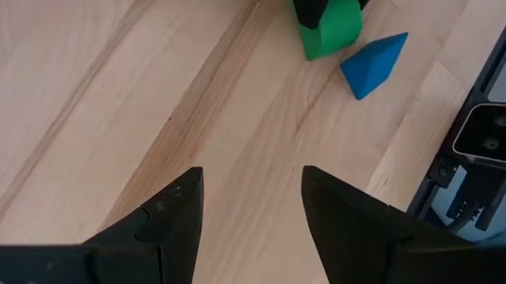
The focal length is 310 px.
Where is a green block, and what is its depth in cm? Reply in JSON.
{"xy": [335, 35], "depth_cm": 17.1}
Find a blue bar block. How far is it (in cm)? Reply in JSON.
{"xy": [367, 68], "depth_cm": 18.5}
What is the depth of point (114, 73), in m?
0.154
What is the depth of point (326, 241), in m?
0.085
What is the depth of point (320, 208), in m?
0.088
